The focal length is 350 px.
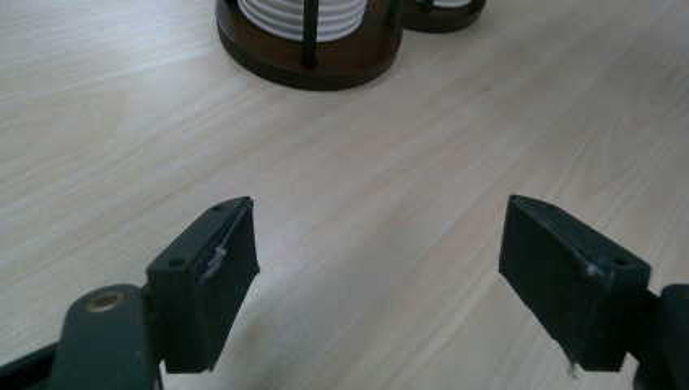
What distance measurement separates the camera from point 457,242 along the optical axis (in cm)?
14.9

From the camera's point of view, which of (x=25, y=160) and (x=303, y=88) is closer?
(x=25, y=160)

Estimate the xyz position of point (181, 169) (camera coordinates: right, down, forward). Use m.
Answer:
(-0.067, -0.010, 0.144)

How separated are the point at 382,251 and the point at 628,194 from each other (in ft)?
0.476

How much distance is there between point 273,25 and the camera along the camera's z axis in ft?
0.593

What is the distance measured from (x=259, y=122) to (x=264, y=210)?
0.048 m

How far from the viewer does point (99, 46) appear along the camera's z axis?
0.572ft

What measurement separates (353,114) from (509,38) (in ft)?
0.503

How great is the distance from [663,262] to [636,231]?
0.017m

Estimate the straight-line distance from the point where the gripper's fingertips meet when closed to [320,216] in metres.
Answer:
0.037

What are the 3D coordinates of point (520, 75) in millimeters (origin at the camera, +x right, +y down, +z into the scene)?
(116, -78, 228)

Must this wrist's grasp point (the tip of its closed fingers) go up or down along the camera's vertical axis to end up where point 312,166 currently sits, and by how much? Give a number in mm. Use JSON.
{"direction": "up", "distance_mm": 19}

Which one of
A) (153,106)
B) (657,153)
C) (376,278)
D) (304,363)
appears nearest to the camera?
(304,363)

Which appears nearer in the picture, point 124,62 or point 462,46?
point 124,62

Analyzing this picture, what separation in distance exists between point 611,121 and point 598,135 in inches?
0.90

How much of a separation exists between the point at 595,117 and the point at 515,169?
0.288 feet

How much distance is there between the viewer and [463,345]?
12.5 centimetres

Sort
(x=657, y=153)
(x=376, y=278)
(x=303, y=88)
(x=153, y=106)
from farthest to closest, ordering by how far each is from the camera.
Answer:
(x=657, y=153) → (x=303, y=88) → (x=153, y=106) → (x=376, y=278)

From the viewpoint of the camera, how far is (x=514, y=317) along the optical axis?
5.28 inches

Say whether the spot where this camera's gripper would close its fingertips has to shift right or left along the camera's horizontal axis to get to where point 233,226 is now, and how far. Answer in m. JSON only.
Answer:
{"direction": "left", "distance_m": 0.036}

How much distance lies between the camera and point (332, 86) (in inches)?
7.22

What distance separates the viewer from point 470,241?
15.0 cm

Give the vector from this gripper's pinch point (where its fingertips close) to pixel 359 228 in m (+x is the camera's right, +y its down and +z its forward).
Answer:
(-0.004, 0.007, 0.032)

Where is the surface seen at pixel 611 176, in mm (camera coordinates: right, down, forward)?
(147, -10, 191)

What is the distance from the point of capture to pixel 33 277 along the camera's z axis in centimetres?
11.3

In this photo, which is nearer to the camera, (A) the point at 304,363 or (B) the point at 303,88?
(A) the point at 304,363

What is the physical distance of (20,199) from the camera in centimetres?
12.6
